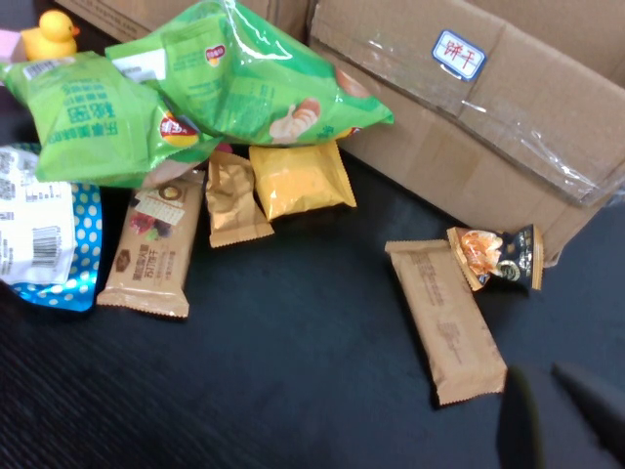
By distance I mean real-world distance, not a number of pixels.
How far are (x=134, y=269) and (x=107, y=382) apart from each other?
8.2cm

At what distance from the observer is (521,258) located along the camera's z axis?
0.498 meters

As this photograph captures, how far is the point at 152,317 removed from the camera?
428 millimetres

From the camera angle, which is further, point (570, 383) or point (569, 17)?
point (569, 17)

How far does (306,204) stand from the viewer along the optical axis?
0.504 meters

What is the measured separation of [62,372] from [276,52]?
0.269 m

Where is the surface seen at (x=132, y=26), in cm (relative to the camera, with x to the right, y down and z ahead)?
(-16.2, -20.2, 54.4)

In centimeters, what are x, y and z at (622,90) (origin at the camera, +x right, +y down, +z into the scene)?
(20.2, -10.2, 38.6)

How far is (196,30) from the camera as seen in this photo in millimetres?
420

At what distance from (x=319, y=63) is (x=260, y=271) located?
16.9cm

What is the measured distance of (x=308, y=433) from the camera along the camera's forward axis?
0.401 m

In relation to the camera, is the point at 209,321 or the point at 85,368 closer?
the point at 85,368

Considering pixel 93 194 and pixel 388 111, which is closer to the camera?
pixel 93 194

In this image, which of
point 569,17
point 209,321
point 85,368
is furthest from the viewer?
point 569,17

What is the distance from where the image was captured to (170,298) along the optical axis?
0.426 metres

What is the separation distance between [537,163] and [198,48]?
0.261 m

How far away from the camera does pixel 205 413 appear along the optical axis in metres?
0.396

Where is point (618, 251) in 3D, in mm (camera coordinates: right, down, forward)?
(294, 3, 571)

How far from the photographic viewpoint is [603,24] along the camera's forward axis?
539mm

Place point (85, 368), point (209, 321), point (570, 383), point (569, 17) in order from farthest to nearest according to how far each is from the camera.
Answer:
1. point (569, 17)
2. point (209, 321)
3. point (85, 368)
4. point (570, 383)

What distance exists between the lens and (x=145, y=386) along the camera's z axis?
1.307 ft

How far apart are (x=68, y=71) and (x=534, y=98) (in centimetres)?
33.0

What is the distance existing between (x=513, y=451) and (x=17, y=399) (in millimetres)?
351
